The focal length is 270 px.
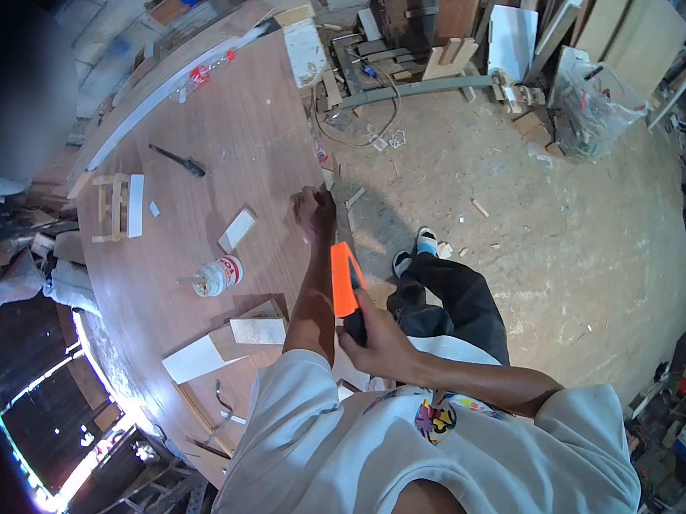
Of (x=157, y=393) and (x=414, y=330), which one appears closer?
(x=414, y=330)

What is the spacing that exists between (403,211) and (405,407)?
1132 mm

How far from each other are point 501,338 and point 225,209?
77.2 centimetres

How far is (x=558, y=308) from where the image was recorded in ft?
4.096

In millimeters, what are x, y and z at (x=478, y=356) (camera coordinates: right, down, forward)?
(280, 210, 473)

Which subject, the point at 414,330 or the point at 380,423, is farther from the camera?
the point at 414,330

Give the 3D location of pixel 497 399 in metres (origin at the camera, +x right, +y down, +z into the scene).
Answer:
(0.210, 0.200, 0.280)

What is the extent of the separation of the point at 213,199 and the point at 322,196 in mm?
311

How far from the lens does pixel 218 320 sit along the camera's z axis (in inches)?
27.32

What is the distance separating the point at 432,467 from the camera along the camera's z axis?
0.164 m

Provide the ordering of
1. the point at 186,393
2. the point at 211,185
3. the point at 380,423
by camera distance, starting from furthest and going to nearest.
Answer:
the point at 186,393 > the point at 211,185 > the point at 380,423

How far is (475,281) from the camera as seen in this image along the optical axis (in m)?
0.743

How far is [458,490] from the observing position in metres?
0.140

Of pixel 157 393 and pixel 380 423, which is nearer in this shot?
pixel 380 423

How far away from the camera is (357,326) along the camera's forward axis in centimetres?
31.5

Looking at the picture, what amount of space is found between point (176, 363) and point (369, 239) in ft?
3.448

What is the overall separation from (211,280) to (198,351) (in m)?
0.331

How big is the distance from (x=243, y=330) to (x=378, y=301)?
0.877m

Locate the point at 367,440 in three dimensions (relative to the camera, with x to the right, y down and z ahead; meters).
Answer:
(0.019, 0.182, 0.216)

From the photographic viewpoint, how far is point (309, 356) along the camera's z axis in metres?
0.317

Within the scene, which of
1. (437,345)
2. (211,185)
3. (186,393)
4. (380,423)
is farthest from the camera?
(186,393)

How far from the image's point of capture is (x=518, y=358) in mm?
1360

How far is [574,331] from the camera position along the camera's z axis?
125.6cm
